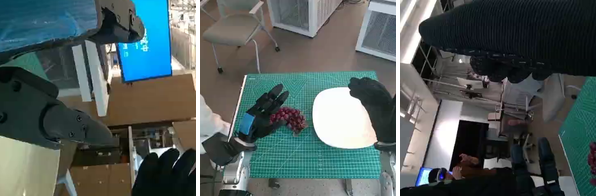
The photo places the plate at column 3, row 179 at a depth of 0.37 meters.
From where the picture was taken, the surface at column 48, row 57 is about 1.83 meters away.
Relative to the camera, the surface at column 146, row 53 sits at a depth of 1.60 meters.
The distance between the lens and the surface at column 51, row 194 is 0.43 meters.
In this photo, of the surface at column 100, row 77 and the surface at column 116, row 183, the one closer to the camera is the surface at column 100, row 77.
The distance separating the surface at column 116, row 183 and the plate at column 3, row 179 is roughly 2.54 meters.
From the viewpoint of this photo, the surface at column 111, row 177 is 2.82 meters away.
